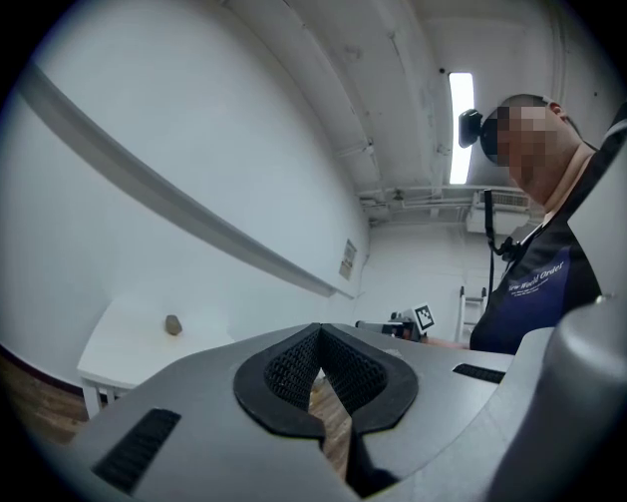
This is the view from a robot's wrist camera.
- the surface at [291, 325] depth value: 1662 millimetres
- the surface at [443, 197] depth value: 2025 millimetres
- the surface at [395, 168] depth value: 2062 millimetres
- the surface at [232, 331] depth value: 1105 millimetres
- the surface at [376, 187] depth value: 2340 millimetres
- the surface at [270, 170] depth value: 1157 millimetres
